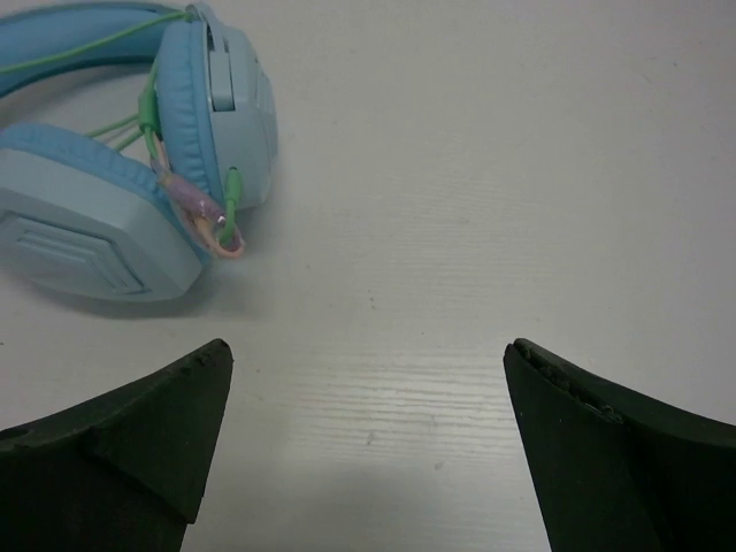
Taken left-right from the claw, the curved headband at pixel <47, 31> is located 19 cm to the left.
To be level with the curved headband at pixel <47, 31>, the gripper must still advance 21 cm.
